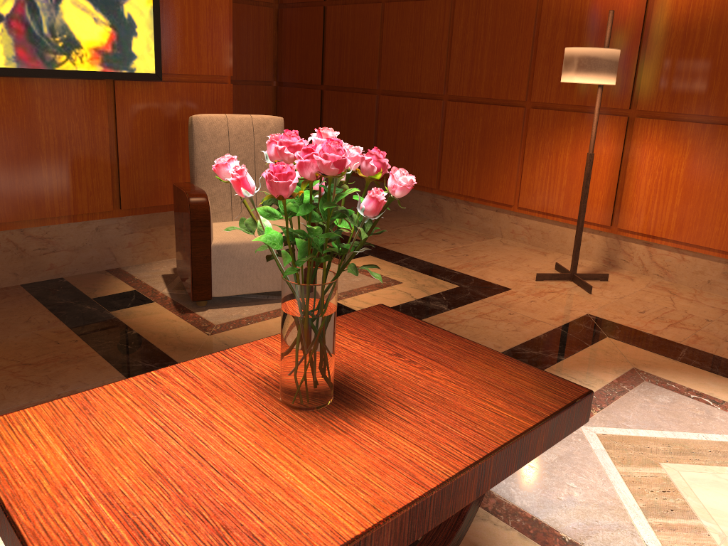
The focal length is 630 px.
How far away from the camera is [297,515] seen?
1031 millimetres

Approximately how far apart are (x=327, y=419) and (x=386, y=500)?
0.91ft

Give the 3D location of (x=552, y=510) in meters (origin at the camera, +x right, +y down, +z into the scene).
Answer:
(0.57, 0.79, 1.90)

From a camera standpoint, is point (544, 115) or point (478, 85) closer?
point (544, 115)

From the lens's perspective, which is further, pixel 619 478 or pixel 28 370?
pixel 28 370

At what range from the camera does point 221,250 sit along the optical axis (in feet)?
10.7

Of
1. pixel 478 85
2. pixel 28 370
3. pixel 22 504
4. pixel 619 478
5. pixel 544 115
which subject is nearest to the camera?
pixel 22 504

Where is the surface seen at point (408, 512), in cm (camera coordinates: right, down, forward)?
(8, 45, 107)

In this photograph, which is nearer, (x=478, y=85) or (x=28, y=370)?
(x=28, y=370)

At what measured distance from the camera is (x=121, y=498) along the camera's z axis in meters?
1.05

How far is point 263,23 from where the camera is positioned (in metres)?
6.63

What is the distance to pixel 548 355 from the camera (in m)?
2.96

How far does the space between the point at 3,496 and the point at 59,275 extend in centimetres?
287

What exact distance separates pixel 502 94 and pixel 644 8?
1.16m

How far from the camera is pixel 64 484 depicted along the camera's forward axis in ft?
3.54

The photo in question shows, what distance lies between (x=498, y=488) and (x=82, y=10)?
3072 millimetres

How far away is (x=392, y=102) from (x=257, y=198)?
2.44 meters

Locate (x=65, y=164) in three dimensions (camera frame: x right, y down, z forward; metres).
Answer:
(-1.66, -0.46, 3.50)

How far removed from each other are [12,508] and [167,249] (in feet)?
10.4

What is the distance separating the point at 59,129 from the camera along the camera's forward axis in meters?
3.43

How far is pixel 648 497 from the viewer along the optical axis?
198 cm

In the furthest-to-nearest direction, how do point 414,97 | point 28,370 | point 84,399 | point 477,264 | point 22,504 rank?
point 414,97 → point 477,264 → point 28,370 → point 84,399 → point 22,504

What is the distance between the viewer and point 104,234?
3.78 m
